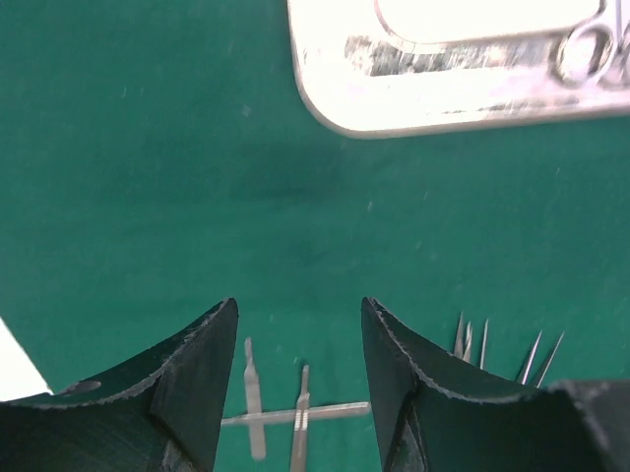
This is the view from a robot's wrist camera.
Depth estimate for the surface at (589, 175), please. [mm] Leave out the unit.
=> 213
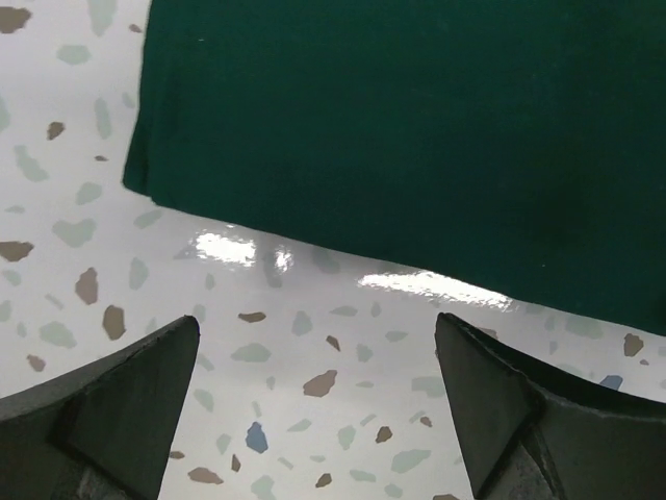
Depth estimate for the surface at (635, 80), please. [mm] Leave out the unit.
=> 170
